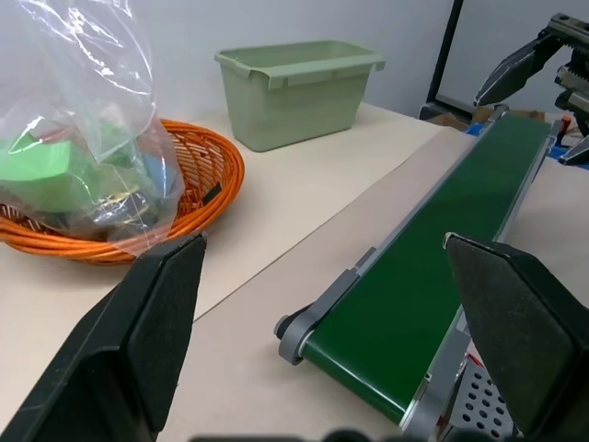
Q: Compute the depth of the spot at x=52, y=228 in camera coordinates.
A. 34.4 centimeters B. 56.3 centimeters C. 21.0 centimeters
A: A. 34.4 centimeters
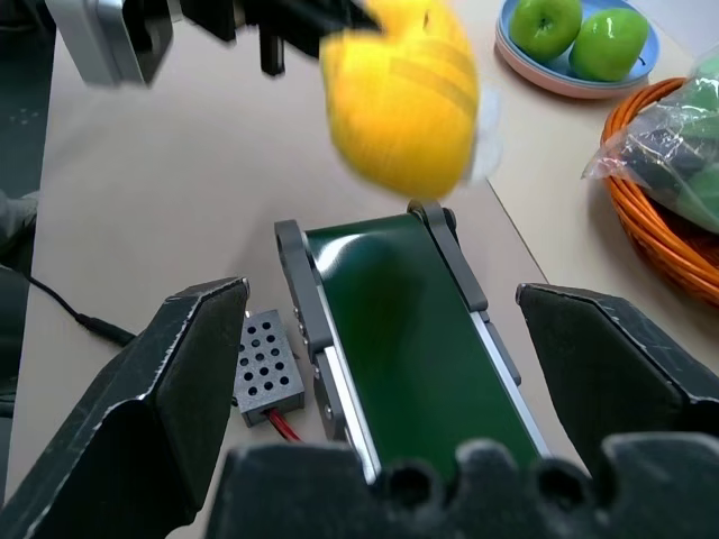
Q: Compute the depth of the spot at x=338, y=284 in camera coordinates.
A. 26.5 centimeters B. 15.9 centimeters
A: A. 26.5 centimeters
